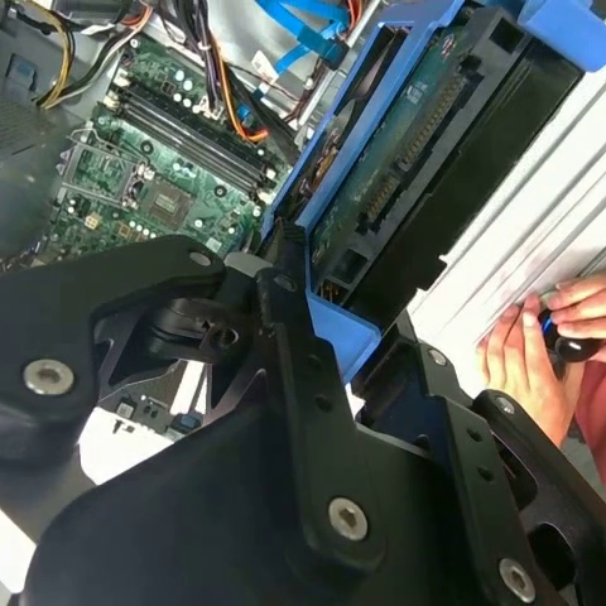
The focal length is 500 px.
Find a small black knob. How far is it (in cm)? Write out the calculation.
Location: (571, 350)
Opposite edges: (540, 326), (592, 357)
Apparent size = √((592 − 540)² + (357 − 326)²) = 61 px
Actual size ≈ 5.8 cm
Depth = focal length × actual size ÷ apparent size = 500 × 5.8 ÷ 61 = 47.5 cm
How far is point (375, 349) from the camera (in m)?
0.13
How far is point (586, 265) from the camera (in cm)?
50.9
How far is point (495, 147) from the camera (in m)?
0.11
